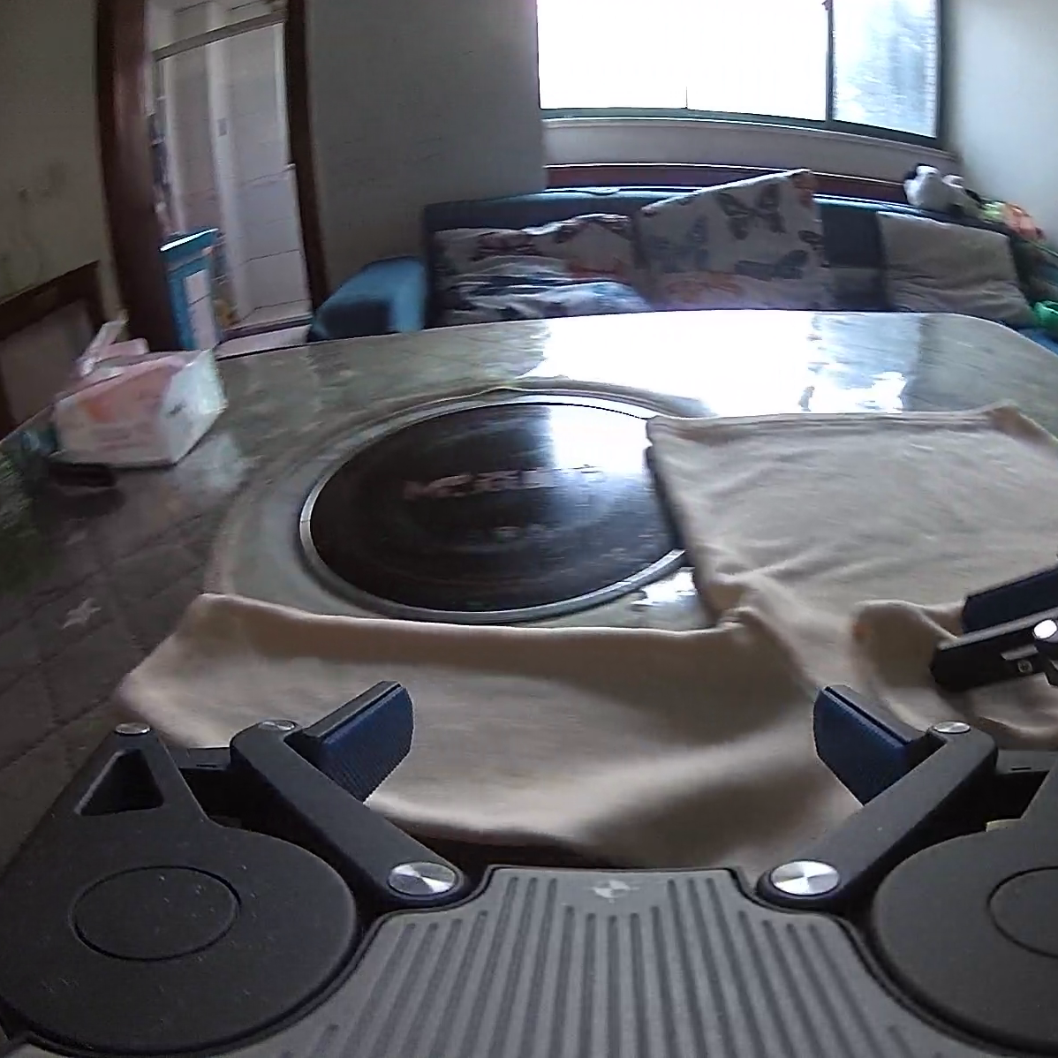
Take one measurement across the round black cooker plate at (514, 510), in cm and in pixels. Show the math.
True span ≈ 18.9 cm
Edges: (301, 526), (659, 497)
Apparent span = sqrt((659 - 301)^2 + (526 - 497)^2) = 359 px
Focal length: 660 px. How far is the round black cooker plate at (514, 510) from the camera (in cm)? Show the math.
Depth = focal length * true span / apparent span = 660 * 18.9 / 359 = 34.7 cm
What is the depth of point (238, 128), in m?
3.078
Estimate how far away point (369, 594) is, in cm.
26.9
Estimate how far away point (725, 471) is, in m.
0.351
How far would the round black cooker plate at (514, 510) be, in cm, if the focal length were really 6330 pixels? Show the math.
Depth = focal length * true span / apparent span = 6330 * 18.9 / 359 = 333.3 cm
